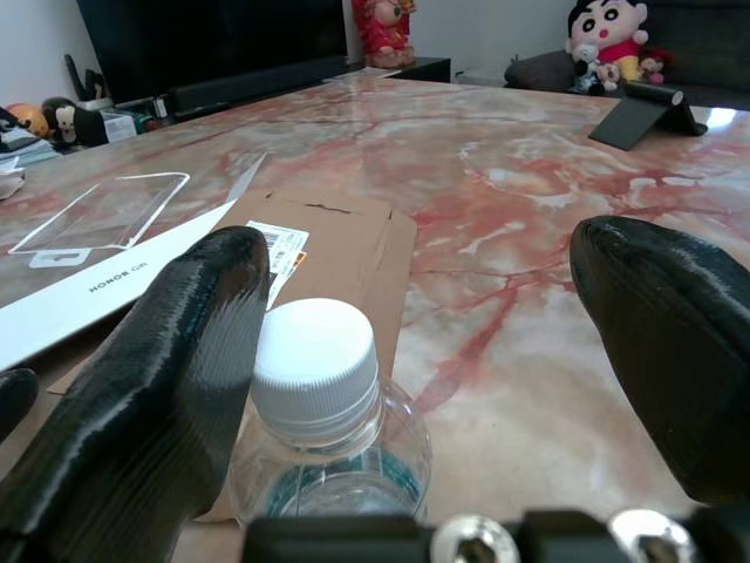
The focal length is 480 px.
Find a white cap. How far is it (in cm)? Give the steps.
Pixel: (315, 359)
Edges: (315, 298), (315, 447)
Span in pixels = 447 - 298 = 149 px
Actual span ≈ 3.1 cm
Depth = focal length · actual span / span in pixels = 480 · 3.1 / 149 = 10.0 cm
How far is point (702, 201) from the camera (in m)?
0.414
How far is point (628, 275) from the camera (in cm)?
7.6
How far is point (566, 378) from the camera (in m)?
0.257
